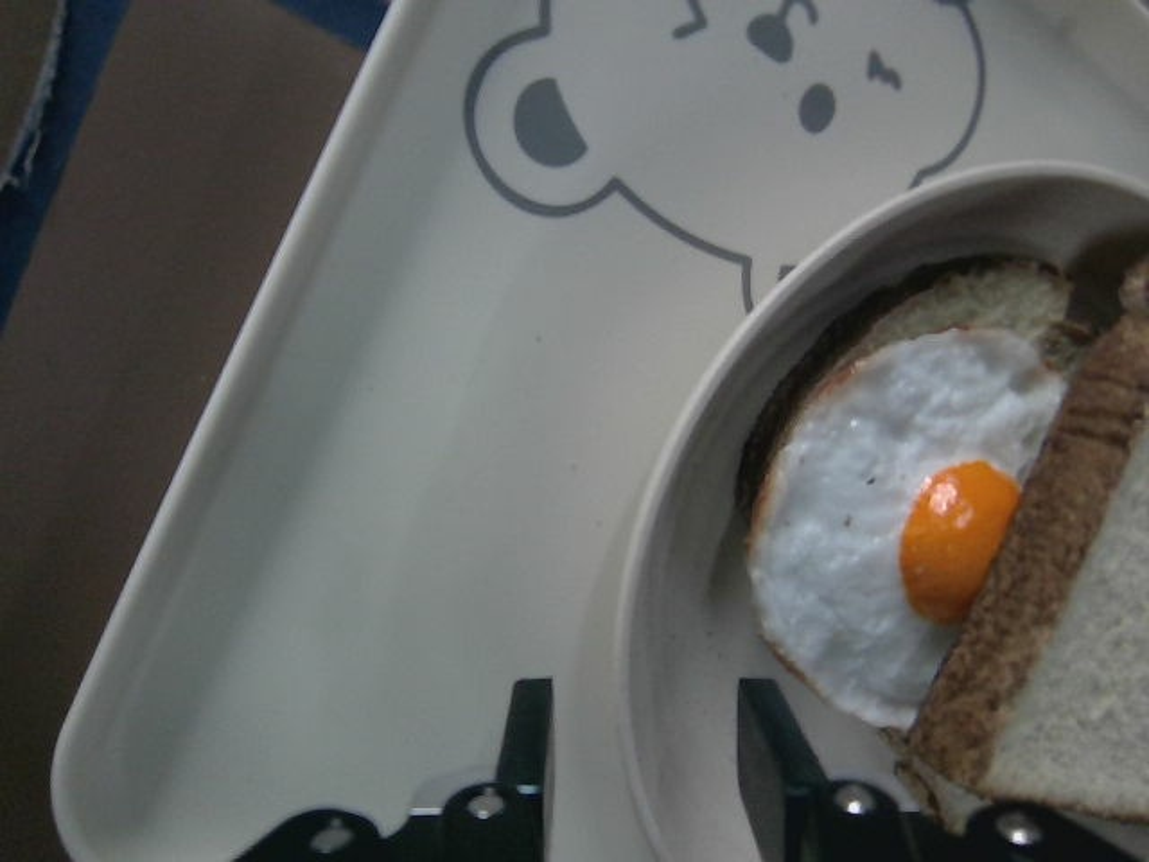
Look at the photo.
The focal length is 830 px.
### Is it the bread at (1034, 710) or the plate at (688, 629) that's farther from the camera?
the plate

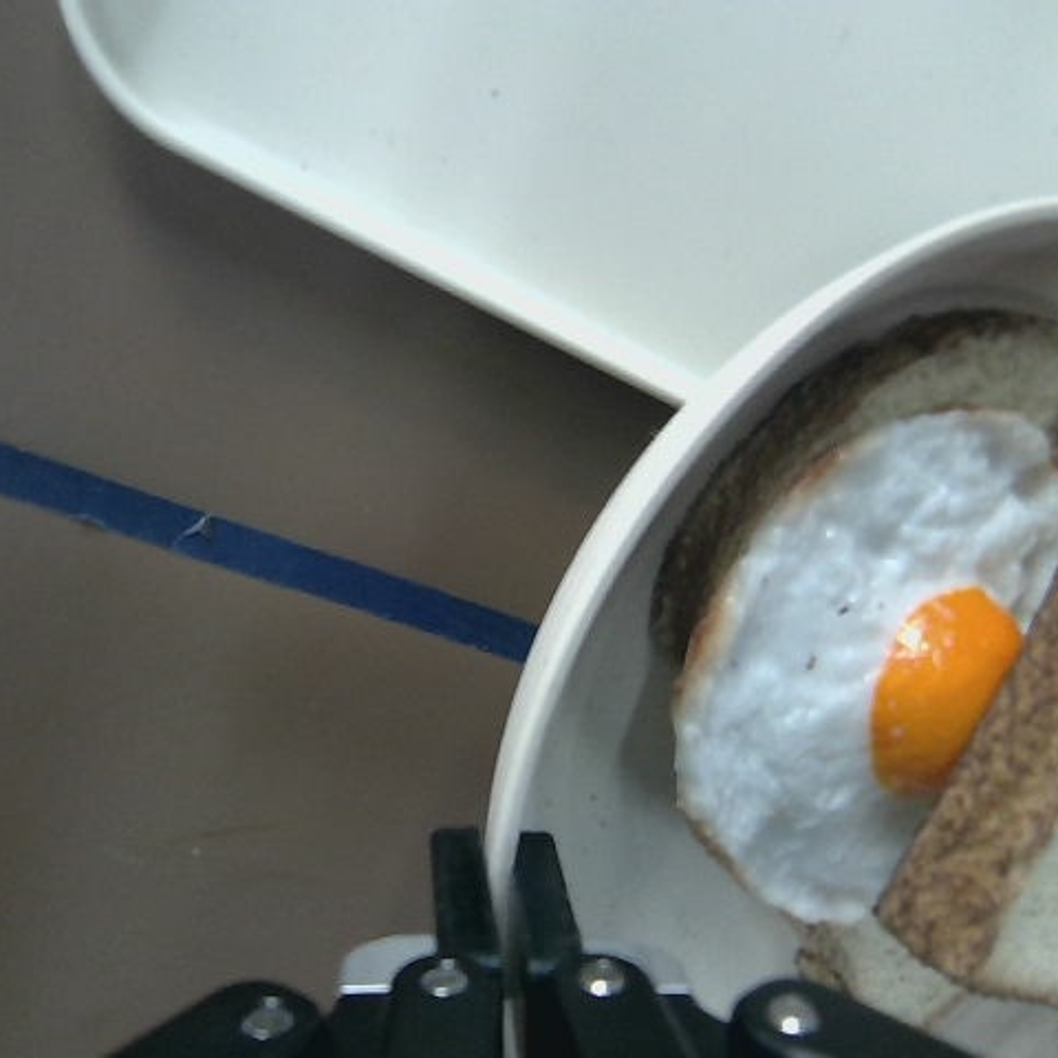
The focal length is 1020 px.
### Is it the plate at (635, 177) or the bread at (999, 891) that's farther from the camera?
the plate

